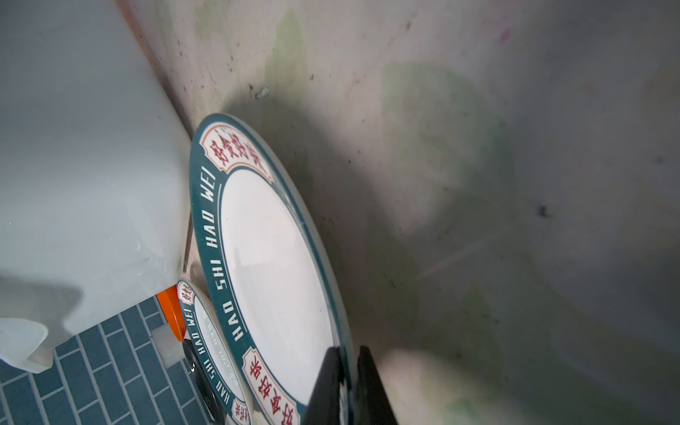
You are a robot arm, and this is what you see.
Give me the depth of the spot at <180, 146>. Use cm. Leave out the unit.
17.6
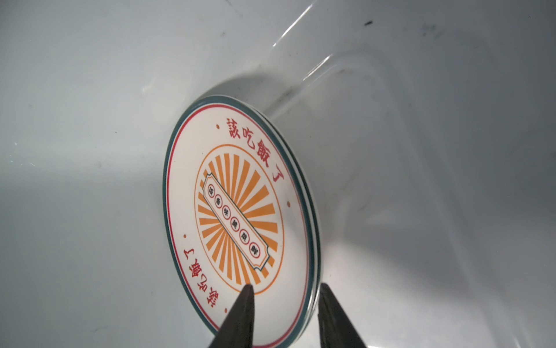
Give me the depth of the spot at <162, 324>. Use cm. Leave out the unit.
18.5
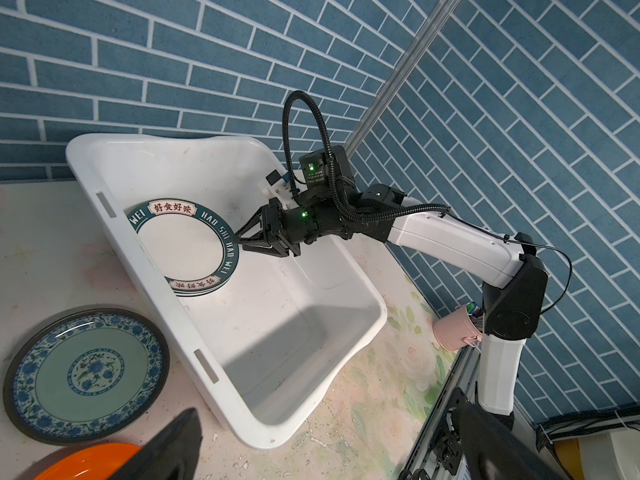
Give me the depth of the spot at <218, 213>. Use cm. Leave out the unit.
58.4
